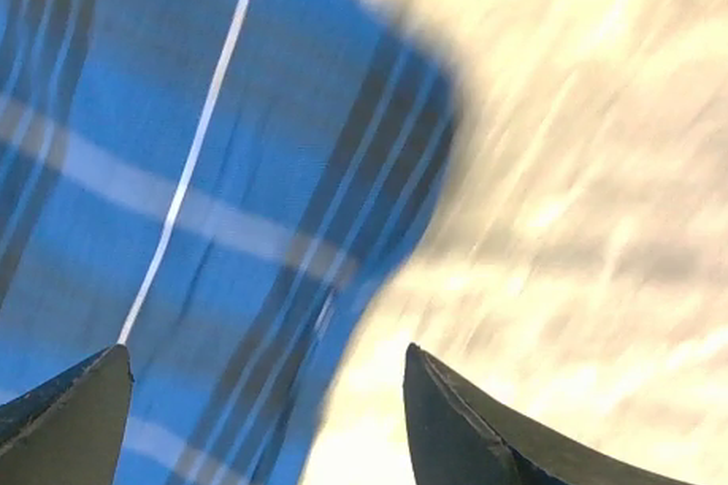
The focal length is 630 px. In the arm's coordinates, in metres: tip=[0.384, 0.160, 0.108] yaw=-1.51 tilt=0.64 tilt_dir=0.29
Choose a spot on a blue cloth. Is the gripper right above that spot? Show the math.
Blue cloth: pixel (24, 91)
Where the gripper would land: (311, 278)
Gap right in the picture ~ -0.102 m
Gap up in the picture ~ 0.066 m
Picture right, in the arm's axes = (cos(yaw), sin(yaw)) = (cos(-1.51), sin(-1.51)) = (0.061, -0.998)
Picture up, in the arm's axes = (-sin(yaw), cos(yaw)) = (0.998, 0.061)
Move = gap right * picture right + gap up * picture up = -0.102 * (0.061, -0.998) + 0.066 * (0.998, 0.061) = (0.060, 0.106) m
New position = tip + move = (0.384, 0.160) + (0.060, 0.106) = (0.444, 0.266) m
Length of the move = sqrt(0.060**2 + 0.106**2) = 0.122 m
Lined up (within 0.02 m)? 0.122 >= 0.02, so no
